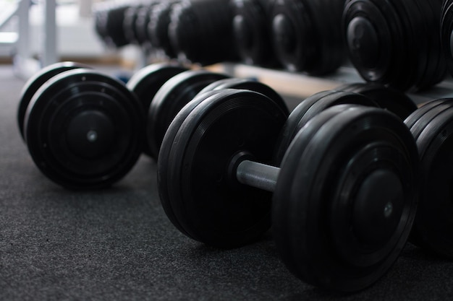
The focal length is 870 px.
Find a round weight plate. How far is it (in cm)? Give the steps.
Pixel: (346, 197)
Edge pixels: (323, 286), (369, 107)
Size in the image = √((369 − 323)² + (286 − 107)²) = 185 px
Physical size ≈ 21.9 cm
Distance from the camera = focal length × physical size ÷ size in the image = 870 × 21.9 ÷ 185 = 103.0 cm
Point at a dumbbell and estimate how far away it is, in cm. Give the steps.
Pixel: (307, 187)
Edge pixels: (162, 152), (414, 213)
Size in the image = √((414 − 162)² + (213 − 152)²) = 259 px
Physical size ≈ 31.7 cm
Distance from the camera = focal length × physical size ÷ size in the image = 870 × 31.7 ÷ 259 = 106.5 cm
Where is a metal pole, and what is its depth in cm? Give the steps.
Pixel: (257, 175)
Edge pixels: (236, 169), (276, 180)
Size in the image = √((276 − 236)² + (180 − 169)²) = 41 px
Physical size ≈ 5.5 cm
Distance from the camera = focal length × physical size ÷ size in the image = 870 × 5.5 ÷ 41 = 116.7 cm
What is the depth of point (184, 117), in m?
1.176
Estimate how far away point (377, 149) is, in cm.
103.3
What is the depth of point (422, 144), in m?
1.154
